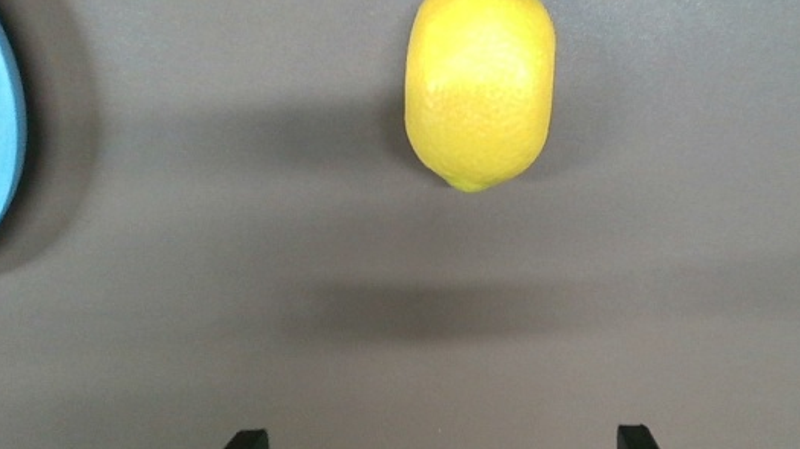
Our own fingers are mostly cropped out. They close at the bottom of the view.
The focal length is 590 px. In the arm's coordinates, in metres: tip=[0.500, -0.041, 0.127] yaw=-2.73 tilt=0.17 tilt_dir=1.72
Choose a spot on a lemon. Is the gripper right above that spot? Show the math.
Lemon: at (482, 41)
Spot straight below the gripper: (470, 268)
Error right in the picture ≈ 0.009 m
Error up in the picture ≈ 0.106 m
Picture right, in the arm's axes = (cos(yaw), sin(yaw)) = (cos(-2.73), sin(-2.73)) = (-0.916, -0.400)
Picture up, in the arm's axes = (-sin(yaw), cos(yaw)) = (0.400, -0.916)
Move = error right × picture right + error up × picture up = 0.009 × (-0.916, -0.400) + 0.106 × (0.400, -0.916) = (0.034, -0.101) m
Target = tip + move = (0.500, -0.041) + (0.034, -0.101) = (0.534, -0.142) m
Length of the move = √(0.034² + (-0.101)²) = 0.107 m
Lined up (within 0.02 m)? 0.107 ≥ 0.02, so no
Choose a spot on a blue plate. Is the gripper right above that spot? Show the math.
Blue plate: at (8, 89)
Spot straight below the gripper: (470, 268)
Error right in the picture ≈ -0.195 m
Error up in the picture ≈ 0.089 m
Picture right, in the arm's axes = (cos(yaw), sin(yaw)) = (cos(-2.73), sin(-2.73)) = (-0.916, -0.400)
Picture up, in the arm's axes = (-sin(yaw), cos(yaw)) = (0.400, -0.916)
Move = error right × picture right + error up × picture up = -0.195 × (-0.916, -0.400) + 0.089 × (0.400, -0.916) = (0.214, -0.004) m
Target = tip + move = (0.500, -0.041) + (0.214, -0.004) = (0.714, -0.045) m
Length of the move = √(0.214² + (-0.004)²) = 0.214 m
Lined up (within 0.02 m)? 0.214 ≥ 0.02, so no
